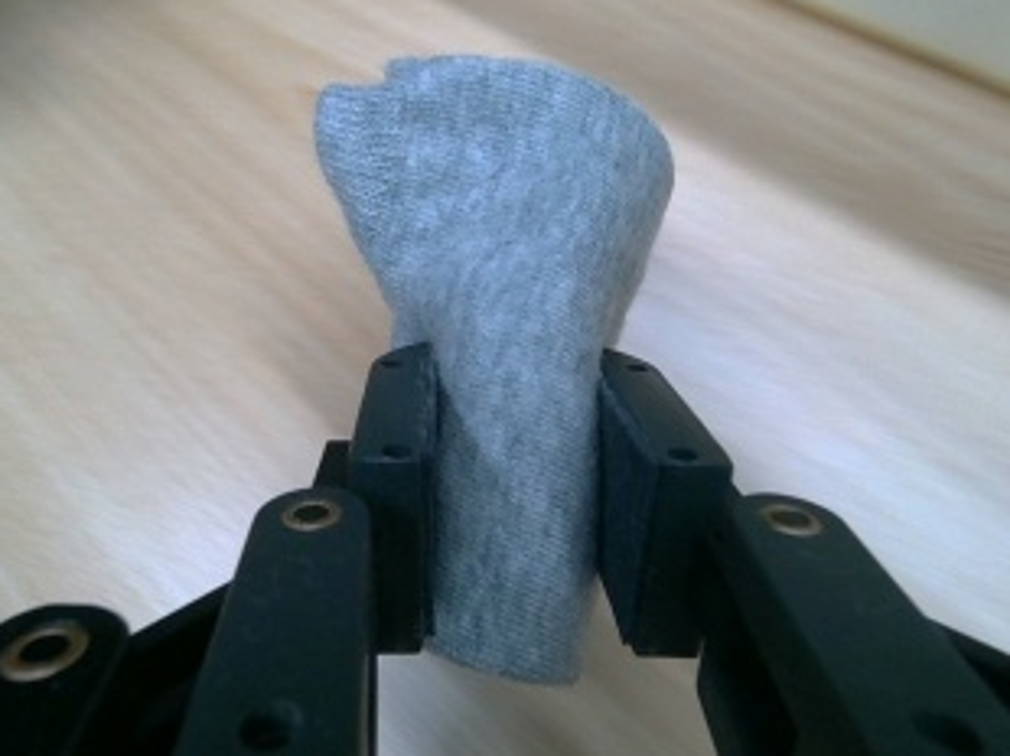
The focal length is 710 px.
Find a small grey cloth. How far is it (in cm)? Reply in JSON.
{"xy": [500, 171], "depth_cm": 9.3}
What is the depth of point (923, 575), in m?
0.12
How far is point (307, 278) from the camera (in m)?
0.16
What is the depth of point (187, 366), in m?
0.16
